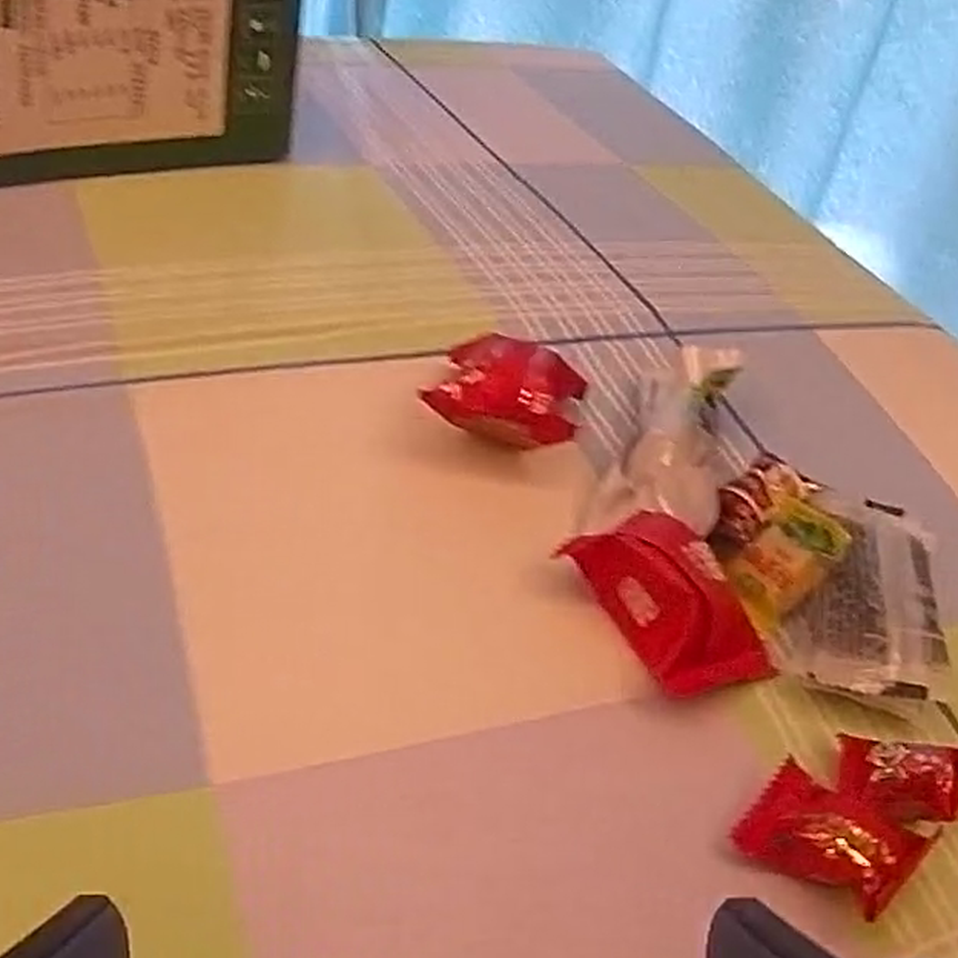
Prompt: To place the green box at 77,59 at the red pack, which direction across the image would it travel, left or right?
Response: right

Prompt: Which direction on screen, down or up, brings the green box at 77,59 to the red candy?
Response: down

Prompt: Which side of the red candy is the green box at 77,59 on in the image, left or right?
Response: left

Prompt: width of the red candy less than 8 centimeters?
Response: Yes

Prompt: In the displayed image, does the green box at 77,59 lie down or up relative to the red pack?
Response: up

